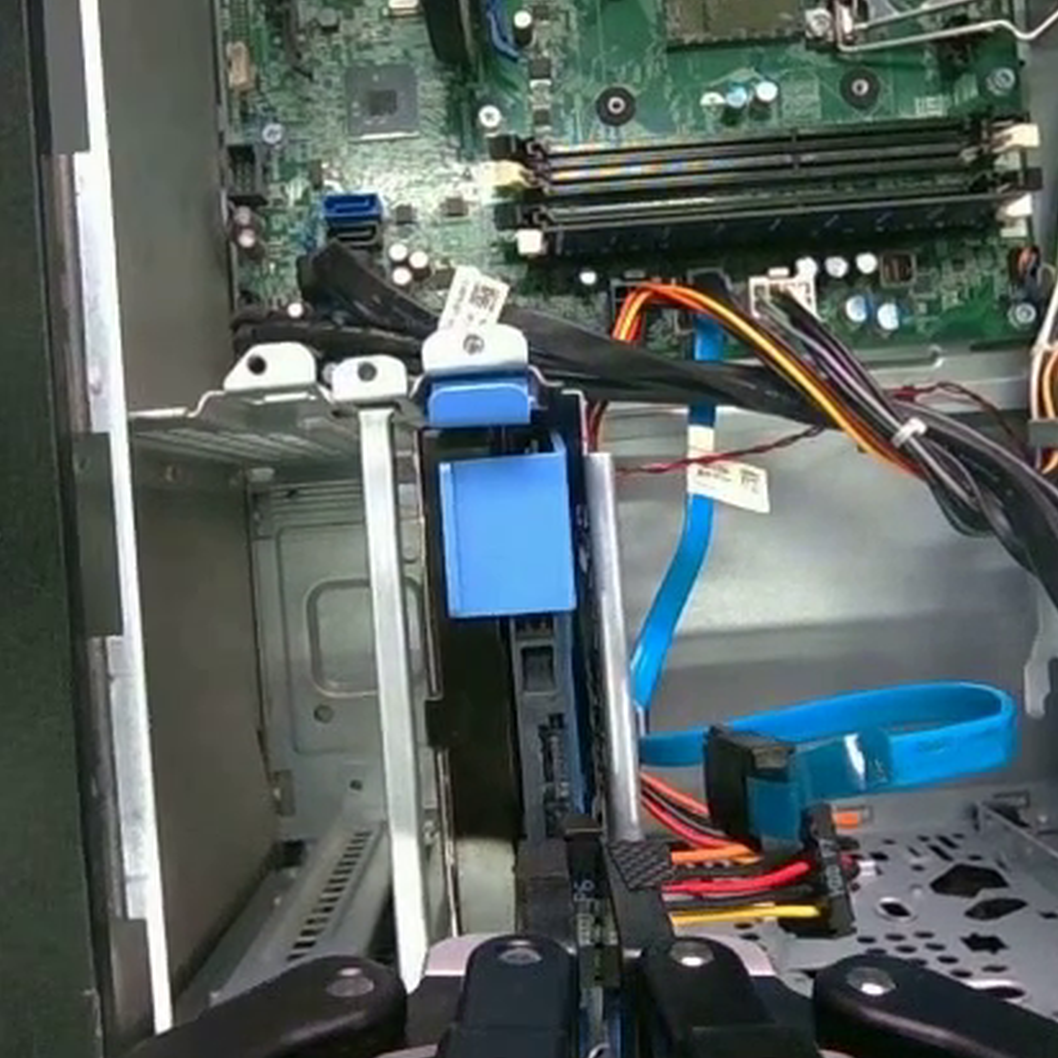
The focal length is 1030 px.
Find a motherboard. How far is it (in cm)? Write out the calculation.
Pixel: (570, 83)
Edge pixels: (225, 108), (1023, 108)
Apparent size = 1023 - 225 = 798 px
Actual size ≈ 24.6 cm
Depth = focal length * actual size / apparent size = 1030 * 24.6 / 798 = 31.8 cm
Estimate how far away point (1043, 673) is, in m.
0.268
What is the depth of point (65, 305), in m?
0.159
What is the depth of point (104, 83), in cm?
16.3
